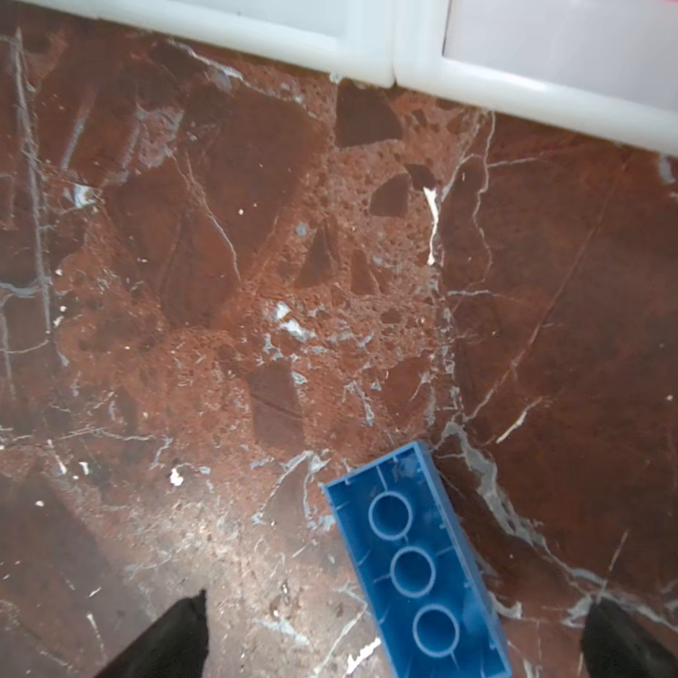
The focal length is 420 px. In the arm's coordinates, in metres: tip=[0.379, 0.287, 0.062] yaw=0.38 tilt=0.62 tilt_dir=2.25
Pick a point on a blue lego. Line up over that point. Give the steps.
Blue lego: at (398, 524)
Spot straight below the gripper: (405, 575)
Gap right in the image ≈ -0.001 m
Gap up in the image ≈ 0.012 m
Image right, in the arm's axes = (cos(yaw), sin(yaw)) = (cos(0.38), sin(0.38)) = (0.929, 0.371)
Image up, in the arm's axes = (-sin(yaw), cos(yaw)) = (-0.371, 0.929)
Move = gap right × image right + gap up × image up = -0.001 × (0.929, 0.371) + 0.012 × (-0.371, 0.929) = (-0.005, 0.011) m
Goal = tip + move = (0.379, 0.287) + (-0.005, 0.011) = (0.374, 0.298) m
Length of the move = √((-0.005)² + 0.011²) = 0.012 m
Lined up before the move (within 0.02 m)? 0.012 < 0.02, so yes
